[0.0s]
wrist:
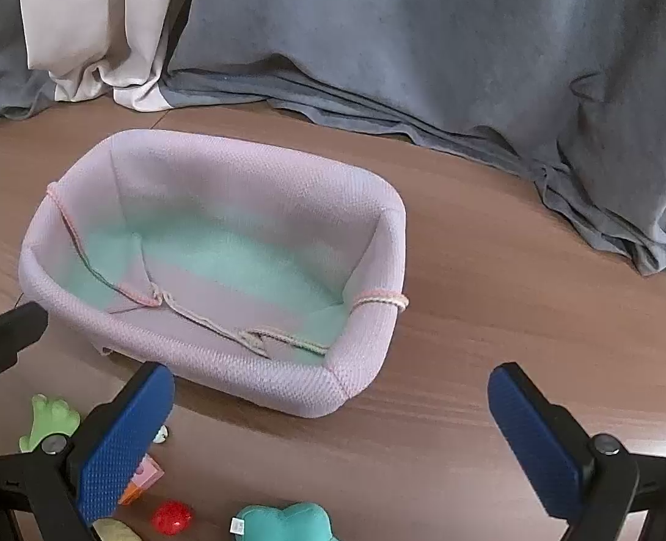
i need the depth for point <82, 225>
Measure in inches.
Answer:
The depth is 8.8 inches.
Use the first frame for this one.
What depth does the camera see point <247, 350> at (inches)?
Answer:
10.2 inches from the camera.
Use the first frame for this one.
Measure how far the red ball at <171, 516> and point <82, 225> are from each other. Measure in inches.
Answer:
I get 8.0 inches.
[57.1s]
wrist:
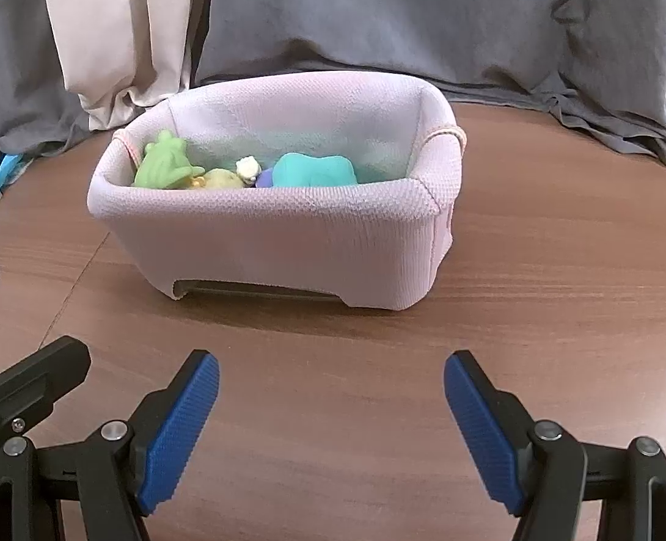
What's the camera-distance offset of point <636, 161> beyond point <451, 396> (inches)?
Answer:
Roughly 9.6 inches.
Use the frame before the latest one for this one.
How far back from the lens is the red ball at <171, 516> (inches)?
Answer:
About 6.9 inches from the camera.
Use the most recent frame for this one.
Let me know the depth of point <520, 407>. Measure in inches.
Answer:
3.2 inches from the camera.
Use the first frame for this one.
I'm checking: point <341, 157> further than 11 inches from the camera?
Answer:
yes
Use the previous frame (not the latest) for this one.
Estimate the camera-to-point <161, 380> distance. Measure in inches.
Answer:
Point <161, 380> sits about 3.9 inches away.
